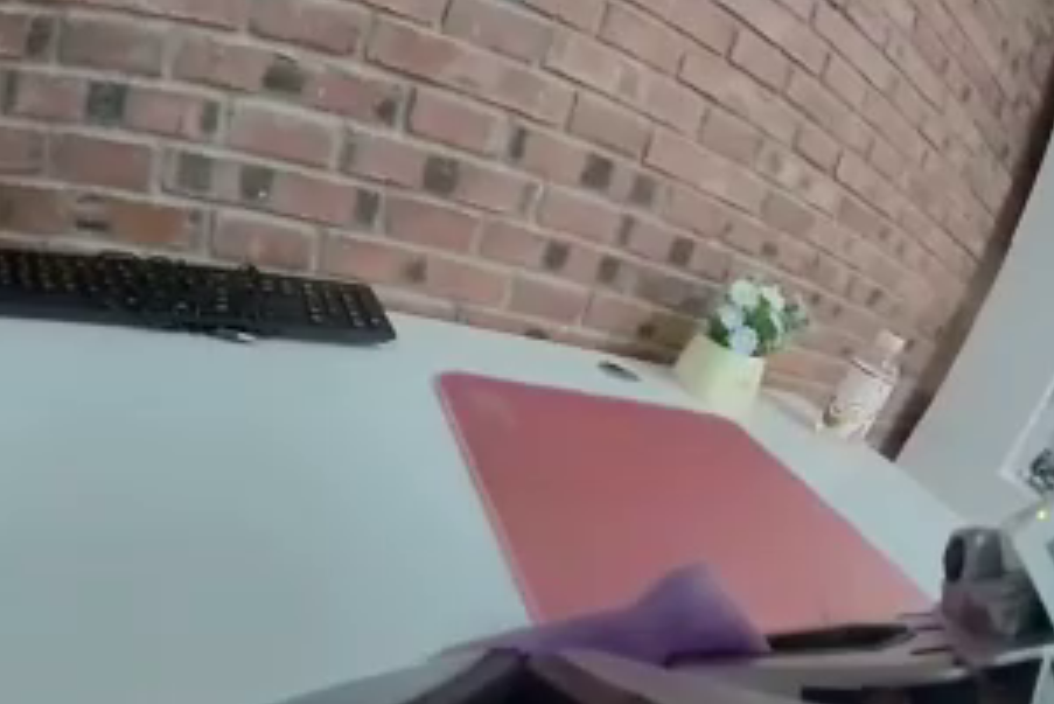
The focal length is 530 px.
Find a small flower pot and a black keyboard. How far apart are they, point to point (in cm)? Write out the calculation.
Small flower pot: at (716, 376), depth ≈ 69.6 cm
Black keyboard: at (187, 299), depth ≈ 40.4 cm
Gap in the image plane ≈ 55.3 cm
Depth gap = 69.6 - 40.4 = 29.2 cm
Total distance = √(gap in the image plane² + depth gap²) = √(55.3² + 29.2²) = 62.5 cm
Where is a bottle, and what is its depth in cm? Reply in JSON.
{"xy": [856, 401], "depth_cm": 70.7}
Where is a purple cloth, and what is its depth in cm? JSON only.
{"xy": [684, 618], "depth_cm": 18.3}
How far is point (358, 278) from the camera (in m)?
0.592
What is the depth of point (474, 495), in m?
0.341
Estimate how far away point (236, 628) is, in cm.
19.7
